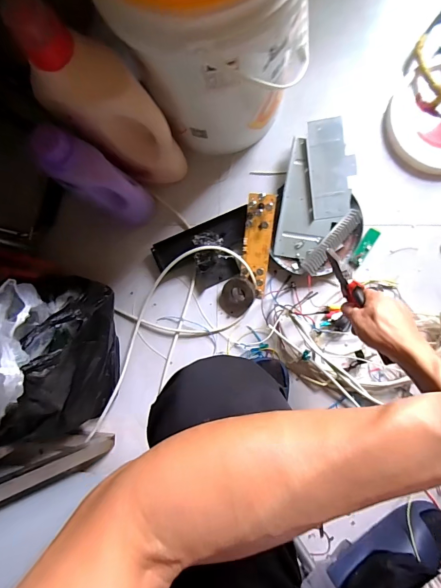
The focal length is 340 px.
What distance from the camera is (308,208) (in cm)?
69.2

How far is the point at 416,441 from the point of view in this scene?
18.1cm

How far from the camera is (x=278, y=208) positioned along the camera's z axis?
0.703 meters

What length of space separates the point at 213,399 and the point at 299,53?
57.8 centimetres

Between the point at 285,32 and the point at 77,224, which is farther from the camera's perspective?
the point at 77,224

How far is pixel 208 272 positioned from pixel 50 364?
1.118ft

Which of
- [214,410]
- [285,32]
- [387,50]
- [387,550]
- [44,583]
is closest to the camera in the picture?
[44,583]

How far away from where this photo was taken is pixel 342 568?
601 millimetres

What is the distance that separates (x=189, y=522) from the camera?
0.185 metres

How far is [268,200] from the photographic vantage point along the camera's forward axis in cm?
67.3

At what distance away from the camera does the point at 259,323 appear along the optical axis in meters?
0.719

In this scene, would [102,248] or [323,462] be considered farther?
[102,248]

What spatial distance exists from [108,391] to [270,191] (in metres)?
0.527

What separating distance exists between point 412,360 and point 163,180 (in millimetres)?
560

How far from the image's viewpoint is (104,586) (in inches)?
6.50

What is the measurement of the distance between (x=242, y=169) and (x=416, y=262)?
0.408 m

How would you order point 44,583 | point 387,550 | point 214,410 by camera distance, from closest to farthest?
point 44,583, point 214,410, point 387,550

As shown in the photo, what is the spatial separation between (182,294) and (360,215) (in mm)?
398

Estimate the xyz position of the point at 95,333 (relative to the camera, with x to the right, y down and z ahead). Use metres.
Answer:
(-0.229, 0.072, 0.633)

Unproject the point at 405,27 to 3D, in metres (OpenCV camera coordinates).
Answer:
(0.434, -0.623, 0.818)

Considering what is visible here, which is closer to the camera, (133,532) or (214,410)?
(133,532)

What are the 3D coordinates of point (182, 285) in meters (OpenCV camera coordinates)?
(-0.081, -0.017, 0.740)

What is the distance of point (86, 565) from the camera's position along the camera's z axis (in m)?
0.171
